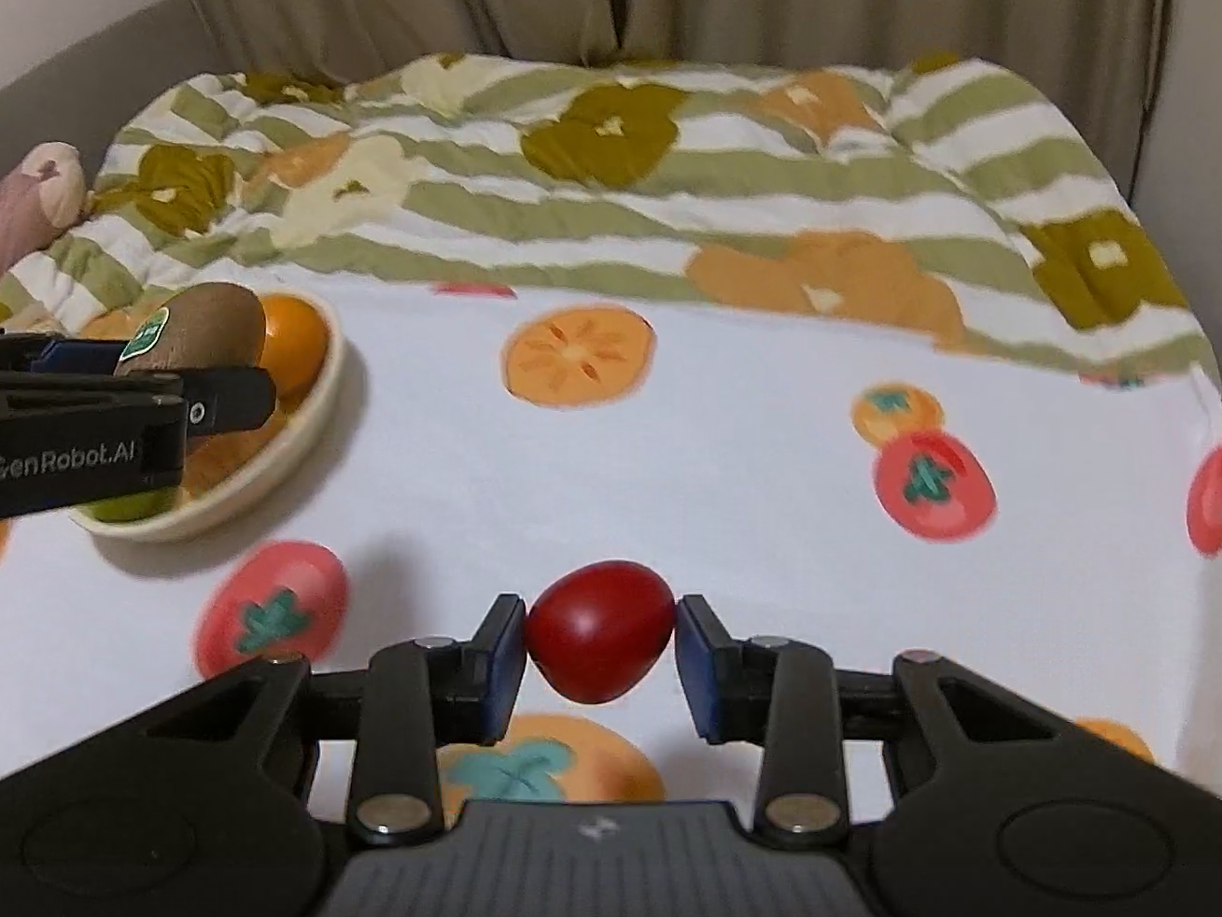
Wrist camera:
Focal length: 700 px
Give me the width of the cherry tomato near (596,632), please.
1. 1.6 cm
2. 3.1 cm
Answer: 2
Which sits further from the lens, the cherry tomato near (596,632) or the bowl?
1. the cherry tomato
2. the bowl
Answer: 2
If you stretched a string from the cherry tomato near (596,632) straight to the bowl near (301,434), how long would it be?
1. 24.2 cm
2. 14.8 cm
Answer: 1
